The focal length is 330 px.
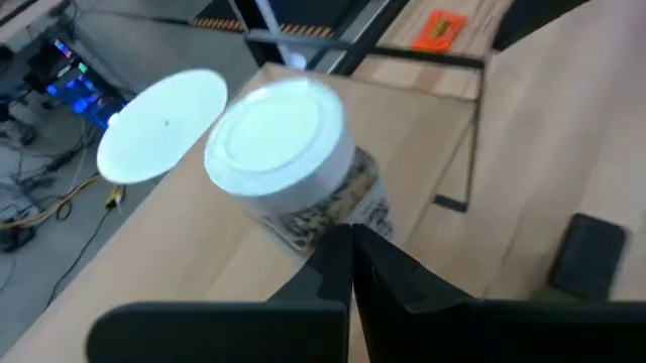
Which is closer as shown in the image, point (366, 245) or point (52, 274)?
point (366, 245)

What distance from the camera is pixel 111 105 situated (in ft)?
6.64

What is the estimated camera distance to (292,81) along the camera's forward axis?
105mm

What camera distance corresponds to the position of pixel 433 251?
0.32m

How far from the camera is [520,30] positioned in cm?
10.5

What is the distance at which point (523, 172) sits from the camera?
33.1 centimetres

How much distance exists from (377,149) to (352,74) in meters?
0.32

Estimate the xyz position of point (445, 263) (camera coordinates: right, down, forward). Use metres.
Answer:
(0.113, 0.075, 0.306)

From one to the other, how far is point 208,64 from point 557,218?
2458mm

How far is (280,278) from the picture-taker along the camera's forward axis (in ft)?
0.61

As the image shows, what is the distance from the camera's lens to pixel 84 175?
6.713 feet

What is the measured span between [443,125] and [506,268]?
16.1 centimetres

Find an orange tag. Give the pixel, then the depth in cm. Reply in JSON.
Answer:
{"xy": [442, 28], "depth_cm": 47.7}

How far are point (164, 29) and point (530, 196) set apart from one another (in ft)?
10.99

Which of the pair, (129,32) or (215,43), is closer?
(215,43)

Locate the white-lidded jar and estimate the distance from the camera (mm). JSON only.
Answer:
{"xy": [293, 172], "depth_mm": 85}

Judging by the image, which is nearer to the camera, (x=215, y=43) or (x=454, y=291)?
(x=454, y=291)

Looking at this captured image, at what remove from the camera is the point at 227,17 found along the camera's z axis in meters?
2.63

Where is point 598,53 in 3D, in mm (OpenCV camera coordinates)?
(324, -155, 384)
